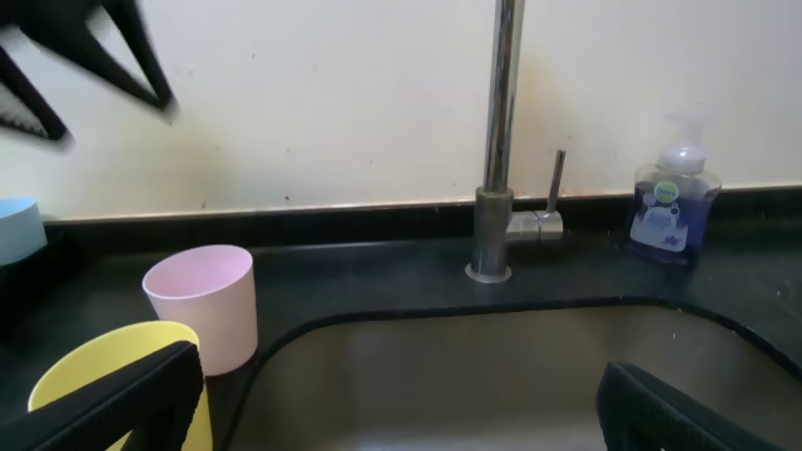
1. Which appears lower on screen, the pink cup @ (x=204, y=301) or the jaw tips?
the jaw tips
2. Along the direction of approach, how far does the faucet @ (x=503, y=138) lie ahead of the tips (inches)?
11.8 inches
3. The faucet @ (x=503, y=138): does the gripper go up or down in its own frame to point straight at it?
down
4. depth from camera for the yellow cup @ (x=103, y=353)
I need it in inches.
9.4 inches
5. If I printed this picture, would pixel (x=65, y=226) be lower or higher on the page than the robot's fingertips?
higher
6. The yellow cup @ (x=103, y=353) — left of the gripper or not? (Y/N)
Y
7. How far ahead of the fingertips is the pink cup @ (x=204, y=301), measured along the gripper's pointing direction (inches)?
5.9 inches
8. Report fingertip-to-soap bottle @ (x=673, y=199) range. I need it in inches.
17.4 inches
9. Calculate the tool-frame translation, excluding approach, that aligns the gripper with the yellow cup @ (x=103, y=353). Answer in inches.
left: 6.9 inches / down: 4.0 inches
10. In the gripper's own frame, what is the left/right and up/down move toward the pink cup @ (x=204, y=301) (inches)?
left: 5.4 inches / down: 3.9 inches
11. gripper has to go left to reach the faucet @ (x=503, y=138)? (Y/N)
N
